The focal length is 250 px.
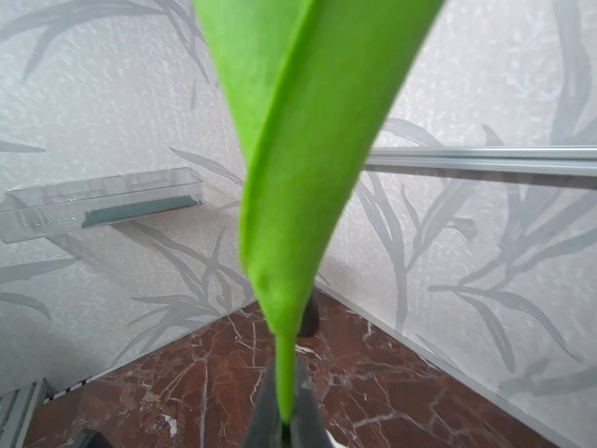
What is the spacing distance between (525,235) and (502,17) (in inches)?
11.31

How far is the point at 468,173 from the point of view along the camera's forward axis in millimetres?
438

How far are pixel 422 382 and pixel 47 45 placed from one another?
94.0 centimetres

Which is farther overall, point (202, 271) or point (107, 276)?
point (202, 271)

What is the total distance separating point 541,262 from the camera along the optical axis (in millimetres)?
393

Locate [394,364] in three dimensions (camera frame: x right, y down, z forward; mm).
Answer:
(195, 272, 531)

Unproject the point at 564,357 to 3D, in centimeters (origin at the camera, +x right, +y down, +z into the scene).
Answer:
(39.3, 18.6, 39.9)

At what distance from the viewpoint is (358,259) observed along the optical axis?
0.693 metres

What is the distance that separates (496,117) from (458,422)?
45.2 cm

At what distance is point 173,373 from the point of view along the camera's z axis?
1.777ft

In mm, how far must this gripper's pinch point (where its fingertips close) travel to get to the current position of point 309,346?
542

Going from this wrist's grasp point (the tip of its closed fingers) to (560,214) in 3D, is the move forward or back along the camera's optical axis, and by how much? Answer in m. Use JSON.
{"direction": "forward", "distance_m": 0.271}

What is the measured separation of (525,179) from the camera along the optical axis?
0.384 meters

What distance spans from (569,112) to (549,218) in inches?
5.08

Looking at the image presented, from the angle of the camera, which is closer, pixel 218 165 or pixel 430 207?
pixel 430 207

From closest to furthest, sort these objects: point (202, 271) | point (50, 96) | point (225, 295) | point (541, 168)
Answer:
point (541, 168) < point (50, 96) < point (202, 271) < point (225, 295)

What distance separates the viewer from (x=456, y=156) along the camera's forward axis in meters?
0.408

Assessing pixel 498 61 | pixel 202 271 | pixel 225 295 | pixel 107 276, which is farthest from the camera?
pixel 225 295

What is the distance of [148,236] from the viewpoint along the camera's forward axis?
0.630 meters

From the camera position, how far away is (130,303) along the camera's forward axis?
0.634 m

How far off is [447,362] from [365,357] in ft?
0.555

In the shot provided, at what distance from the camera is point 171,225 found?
2.152ft

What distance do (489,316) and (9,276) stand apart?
0.945 m

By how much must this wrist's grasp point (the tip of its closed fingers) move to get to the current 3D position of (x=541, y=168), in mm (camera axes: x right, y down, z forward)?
(309, -116, 241)

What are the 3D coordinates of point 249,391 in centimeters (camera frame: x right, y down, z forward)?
(-10.0, 31.2, 49.5)

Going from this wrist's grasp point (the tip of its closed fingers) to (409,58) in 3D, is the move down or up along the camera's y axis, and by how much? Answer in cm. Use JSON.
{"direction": "up", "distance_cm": 8.2}

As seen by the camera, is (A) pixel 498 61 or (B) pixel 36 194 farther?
(B) pixel 36 194
